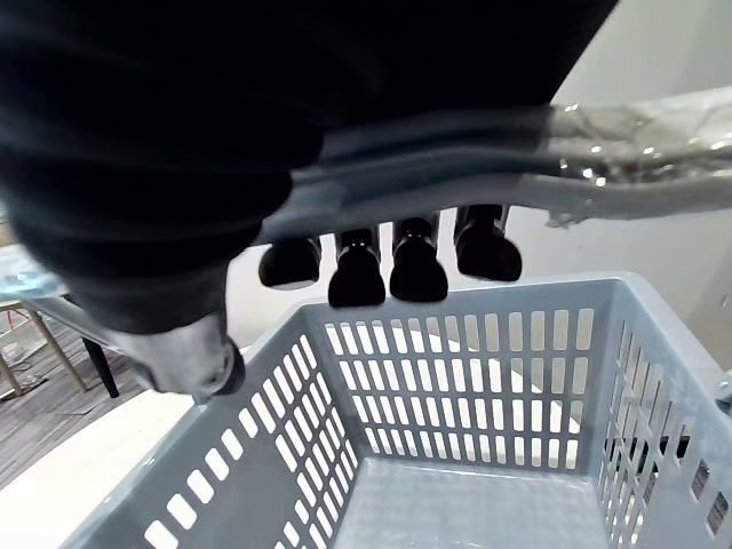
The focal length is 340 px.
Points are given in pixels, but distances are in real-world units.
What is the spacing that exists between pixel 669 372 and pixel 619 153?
0.462 feet

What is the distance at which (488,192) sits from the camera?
0.260 feet

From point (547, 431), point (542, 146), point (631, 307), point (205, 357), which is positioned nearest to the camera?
point (542, 146)

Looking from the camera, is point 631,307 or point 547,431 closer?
point 631,307

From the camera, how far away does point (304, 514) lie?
27.1cm

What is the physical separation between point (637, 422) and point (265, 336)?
24.7 cm

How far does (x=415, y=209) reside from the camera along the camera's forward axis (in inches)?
3.31

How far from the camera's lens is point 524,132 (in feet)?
0.227

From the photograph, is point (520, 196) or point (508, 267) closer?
point (520, 196)

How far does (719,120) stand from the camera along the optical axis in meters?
0.072

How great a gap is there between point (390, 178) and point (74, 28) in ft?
0.193

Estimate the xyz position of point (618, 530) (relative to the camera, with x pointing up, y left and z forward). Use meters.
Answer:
(-0.165, -0.179, 0.232)

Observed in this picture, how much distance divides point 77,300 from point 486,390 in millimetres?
287

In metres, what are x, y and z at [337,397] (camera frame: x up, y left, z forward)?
(-0.104, 0.018, 0.329)

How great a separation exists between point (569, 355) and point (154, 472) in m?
0.275

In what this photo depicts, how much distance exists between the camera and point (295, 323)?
29.4 centimetres

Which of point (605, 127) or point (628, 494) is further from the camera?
point (628, 494)

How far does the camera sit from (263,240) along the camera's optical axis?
10.6 centimetres

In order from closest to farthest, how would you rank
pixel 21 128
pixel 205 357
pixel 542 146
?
pixel 21 128
pixel 542 146
pixel 205 357

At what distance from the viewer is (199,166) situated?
0.055 metres

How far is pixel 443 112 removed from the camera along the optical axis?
0.212ft

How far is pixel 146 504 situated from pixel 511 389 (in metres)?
0.258

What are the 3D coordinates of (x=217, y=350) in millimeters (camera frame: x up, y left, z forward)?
(-19, 42, 105)
